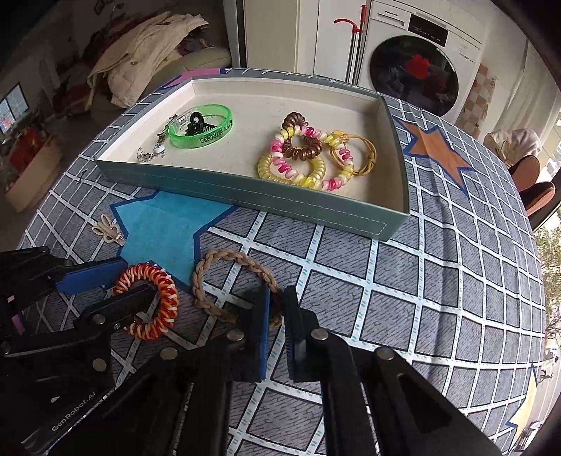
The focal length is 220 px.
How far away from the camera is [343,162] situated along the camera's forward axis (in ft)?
0.561

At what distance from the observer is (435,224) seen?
0.155 metres

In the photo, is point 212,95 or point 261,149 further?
point 212,95

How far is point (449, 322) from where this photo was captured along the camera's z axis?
0.111 m

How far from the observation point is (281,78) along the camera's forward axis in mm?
237

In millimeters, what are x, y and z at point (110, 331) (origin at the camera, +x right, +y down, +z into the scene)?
(-84, 47, 80)

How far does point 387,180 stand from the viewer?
16.1 cm

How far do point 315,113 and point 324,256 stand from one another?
192 millimetres

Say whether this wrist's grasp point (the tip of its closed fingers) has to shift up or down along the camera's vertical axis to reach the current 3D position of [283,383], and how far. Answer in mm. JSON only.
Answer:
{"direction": "down", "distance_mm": 45}

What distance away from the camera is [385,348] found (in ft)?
0.219

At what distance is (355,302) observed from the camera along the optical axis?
0.126 metres

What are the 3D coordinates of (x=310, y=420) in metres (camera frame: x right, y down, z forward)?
(0.021, 0.104, 0.090)

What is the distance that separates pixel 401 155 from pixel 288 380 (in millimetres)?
183

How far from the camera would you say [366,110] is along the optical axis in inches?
9.26

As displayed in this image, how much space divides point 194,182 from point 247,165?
5.4cm

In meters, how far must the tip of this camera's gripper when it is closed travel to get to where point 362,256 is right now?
0.066

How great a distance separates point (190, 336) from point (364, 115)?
31.2 centimetres

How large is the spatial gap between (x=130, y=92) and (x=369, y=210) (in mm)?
1091

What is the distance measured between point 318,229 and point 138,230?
0.474 ft

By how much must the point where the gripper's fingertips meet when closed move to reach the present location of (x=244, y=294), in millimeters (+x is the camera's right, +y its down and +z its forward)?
(-20, -2, 1)

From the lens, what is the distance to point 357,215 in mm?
130

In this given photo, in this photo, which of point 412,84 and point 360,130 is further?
point 412,84

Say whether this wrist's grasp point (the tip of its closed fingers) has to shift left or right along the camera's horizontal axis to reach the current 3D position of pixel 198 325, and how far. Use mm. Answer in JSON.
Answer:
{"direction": "left", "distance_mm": 48}

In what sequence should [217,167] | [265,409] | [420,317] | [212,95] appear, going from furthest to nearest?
[212,95] > [217,167] > [420,317] > [265,409]

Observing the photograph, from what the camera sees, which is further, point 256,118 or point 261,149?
point 256,118

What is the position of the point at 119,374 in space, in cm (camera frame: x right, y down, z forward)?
(-10.7, 9.3, 9.8)

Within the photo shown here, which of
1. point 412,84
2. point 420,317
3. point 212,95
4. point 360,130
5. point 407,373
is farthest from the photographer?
point 412,84
